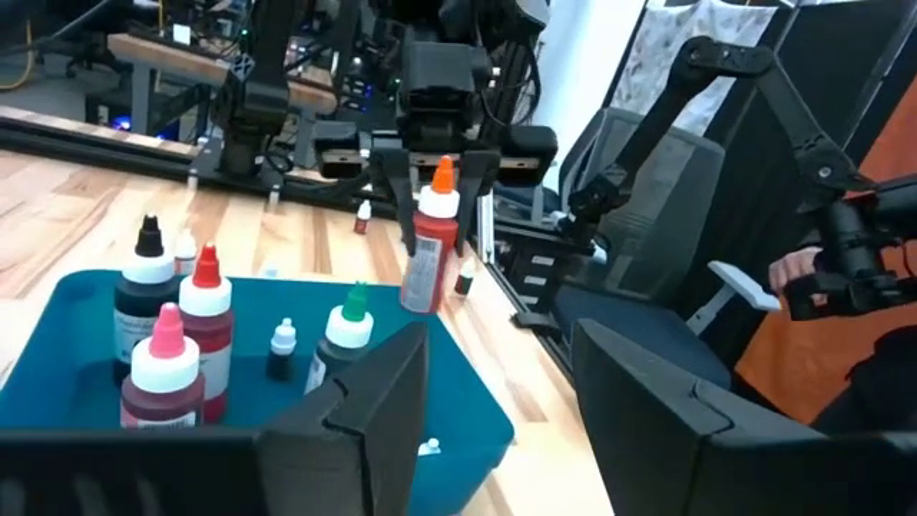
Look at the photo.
Prompt: Was the camera aimed too far right to have the red-capped bottle at pixel (205, 291) centred?
Response: Yes.

Prompt: Sweeping across the image from its right edge, which of the small red bottle at pixel (437, 207) or the red-capped bottle at pixel (205, 291) would the gripper draw level with first?
Response: The small red bottle.

Prompt: If the image were displayed upside down on a monitor, which of the red-capped bottle at pixel (205, 291) or the small red bottle at pixel (437, 207) would a viewer see further up the screen?
Response: The red-capped bottle.

Prompt: Suppose the frame gets spun around a half turn. Would the white cap at pixel (284, 334) then be to the left or right of the small red bottle at pixel (437, 207)?
Response: Right.

